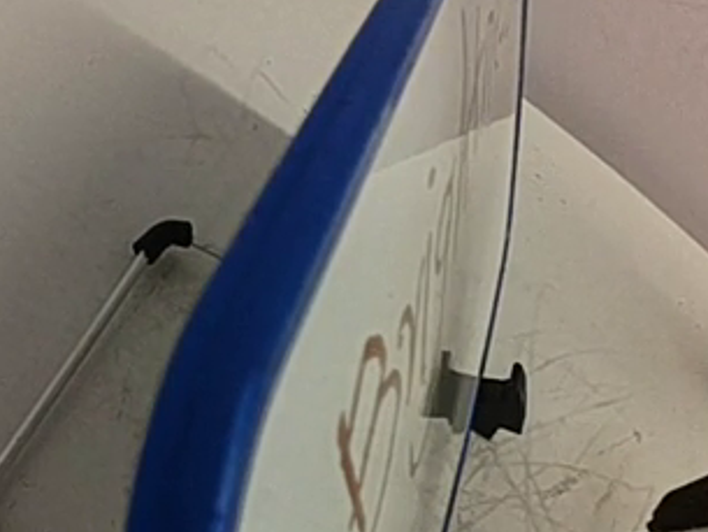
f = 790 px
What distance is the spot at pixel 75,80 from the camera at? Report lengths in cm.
35.6 cm
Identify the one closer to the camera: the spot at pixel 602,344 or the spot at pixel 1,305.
the spot at pixel 1,305
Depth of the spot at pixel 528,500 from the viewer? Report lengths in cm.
32.0 cm
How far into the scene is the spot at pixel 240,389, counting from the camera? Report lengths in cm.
4.3 cm
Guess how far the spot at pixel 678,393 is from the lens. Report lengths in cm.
42.1 cm
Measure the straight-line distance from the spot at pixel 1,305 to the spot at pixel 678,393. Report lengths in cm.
35.4 cm
